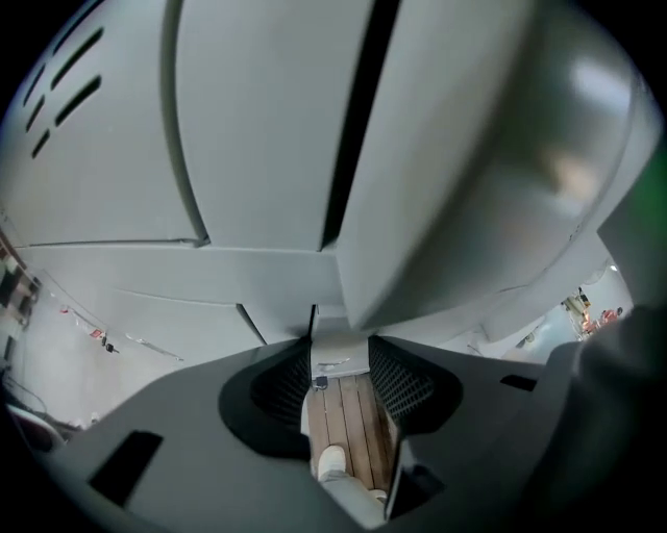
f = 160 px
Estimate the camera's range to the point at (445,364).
roughly 4.8 cm

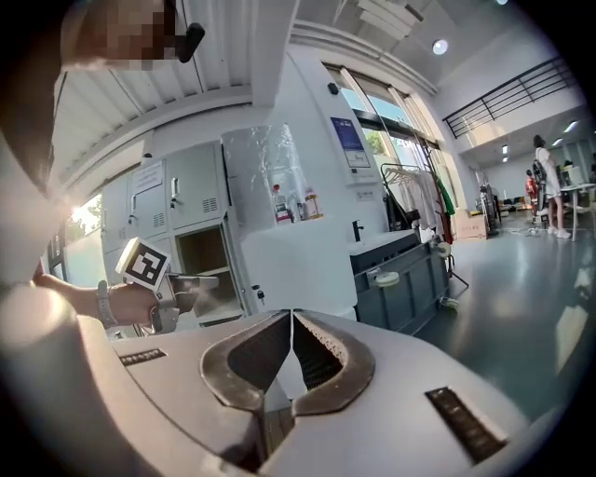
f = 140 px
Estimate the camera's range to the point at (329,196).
roughly 122.4 cm

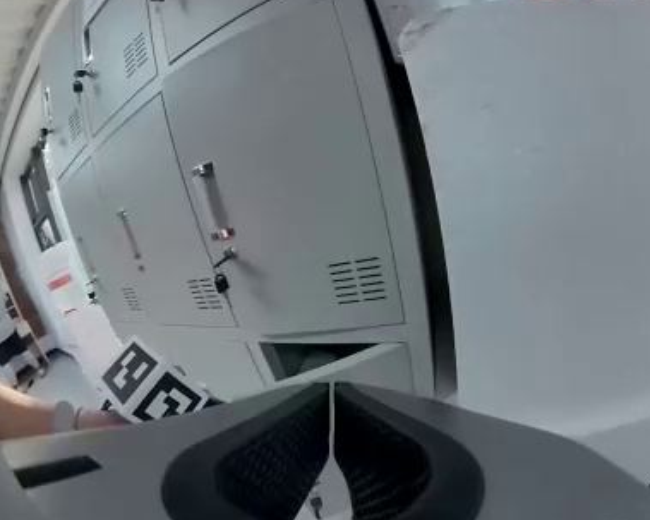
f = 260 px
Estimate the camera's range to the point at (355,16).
roughly 21.9 cm

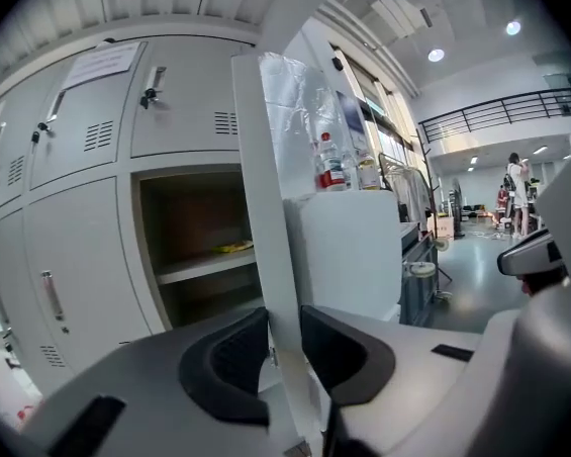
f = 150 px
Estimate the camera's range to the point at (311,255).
roughly 33.2 cm

